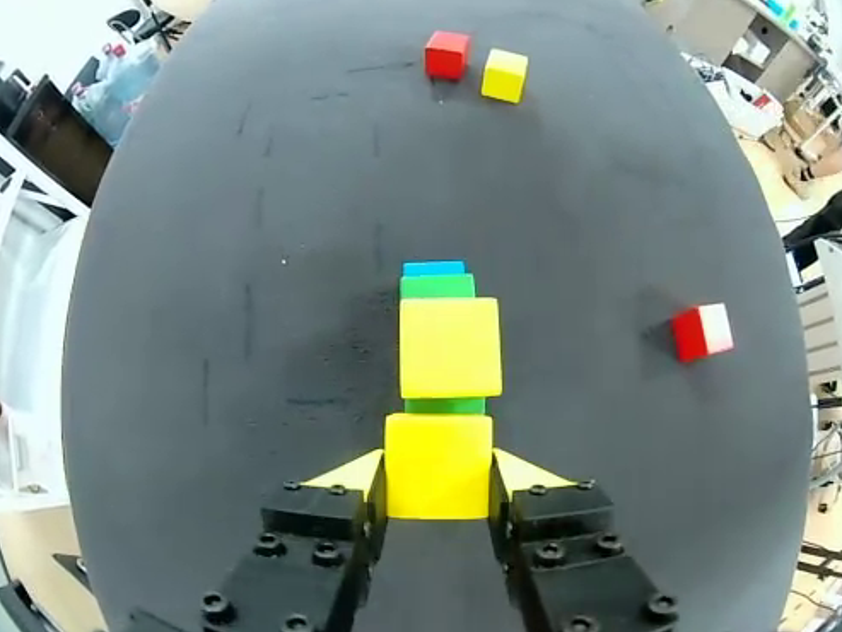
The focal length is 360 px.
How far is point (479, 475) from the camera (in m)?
0.101
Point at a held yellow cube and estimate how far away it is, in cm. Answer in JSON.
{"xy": [438, 467], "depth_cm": 10.2}
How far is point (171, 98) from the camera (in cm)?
25.4
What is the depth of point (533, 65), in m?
0.262
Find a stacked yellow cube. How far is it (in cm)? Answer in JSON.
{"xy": [450, 345], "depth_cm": 10.8}
